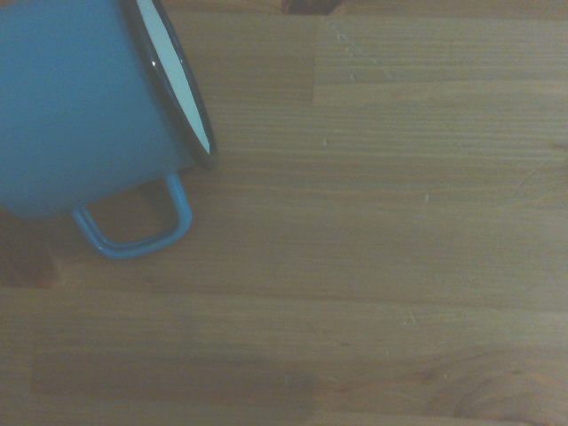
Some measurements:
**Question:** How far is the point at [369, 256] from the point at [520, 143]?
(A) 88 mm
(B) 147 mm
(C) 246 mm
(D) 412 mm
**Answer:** (A)

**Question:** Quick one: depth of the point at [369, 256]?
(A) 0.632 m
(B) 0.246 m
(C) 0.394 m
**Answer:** (B)

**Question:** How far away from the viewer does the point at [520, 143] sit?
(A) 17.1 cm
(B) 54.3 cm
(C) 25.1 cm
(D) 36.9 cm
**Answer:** (C)

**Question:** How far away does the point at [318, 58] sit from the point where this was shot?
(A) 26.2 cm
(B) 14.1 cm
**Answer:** (A)

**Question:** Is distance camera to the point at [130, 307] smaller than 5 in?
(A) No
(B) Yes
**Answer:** (A)

